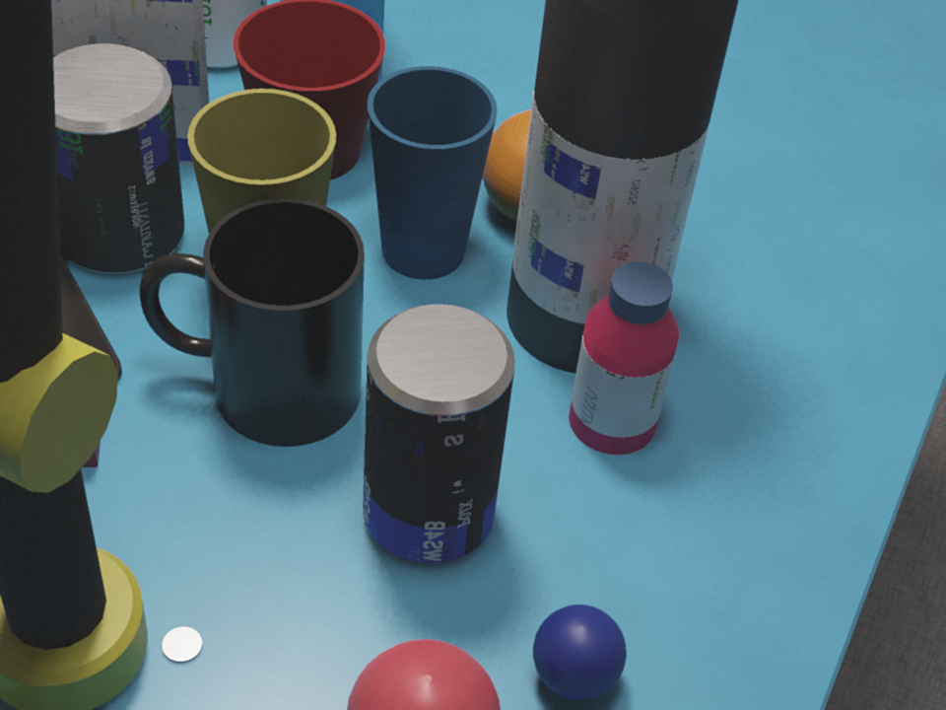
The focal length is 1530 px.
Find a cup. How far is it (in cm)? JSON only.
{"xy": [429, 176], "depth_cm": 80.8}
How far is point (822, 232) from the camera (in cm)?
92.9
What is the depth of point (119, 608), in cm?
67.8
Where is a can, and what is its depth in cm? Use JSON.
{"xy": [116, 159], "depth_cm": 79.7}
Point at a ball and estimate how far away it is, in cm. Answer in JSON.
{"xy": [579, 652], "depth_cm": 67.4}
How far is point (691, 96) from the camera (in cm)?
70.4
